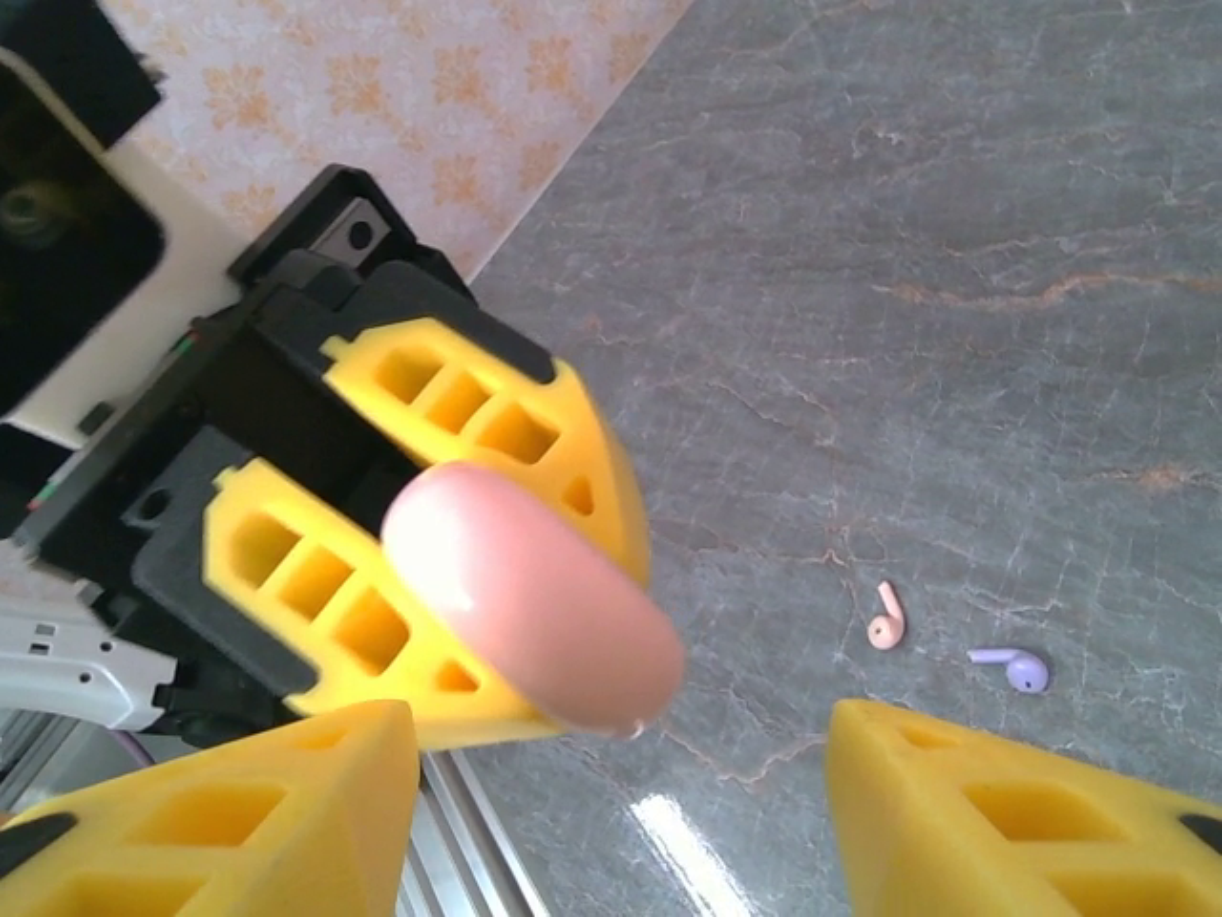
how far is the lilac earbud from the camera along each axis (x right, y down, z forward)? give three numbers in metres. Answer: (0.174, 0.093, 0.318)
